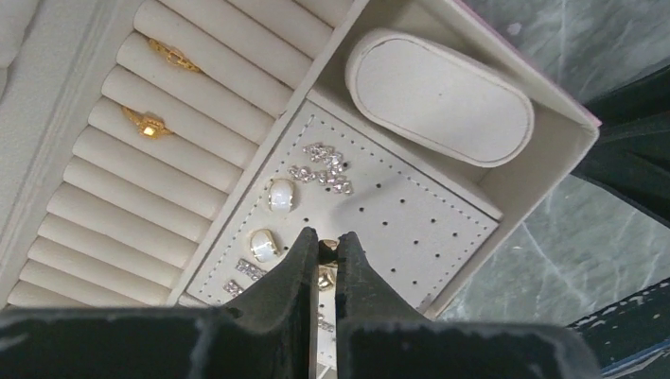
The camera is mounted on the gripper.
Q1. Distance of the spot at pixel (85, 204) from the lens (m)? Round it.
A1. Approximately 0.17 m.

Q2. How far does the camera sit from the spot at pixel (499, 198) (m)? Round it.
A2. 0.18 m from the camera.

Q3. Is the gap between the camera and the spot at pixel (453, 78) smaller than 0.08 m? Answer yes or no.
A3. no

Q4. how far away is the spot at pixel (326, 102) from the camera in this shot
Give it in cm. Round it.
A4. About 15 cm from the camera.

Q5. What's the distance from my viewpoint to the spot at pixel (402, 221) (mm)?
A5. That's 170 mm.

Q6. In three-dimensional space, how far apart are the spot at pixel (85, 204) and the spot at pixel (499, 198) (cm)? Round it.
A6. The distance is about 18 cm.

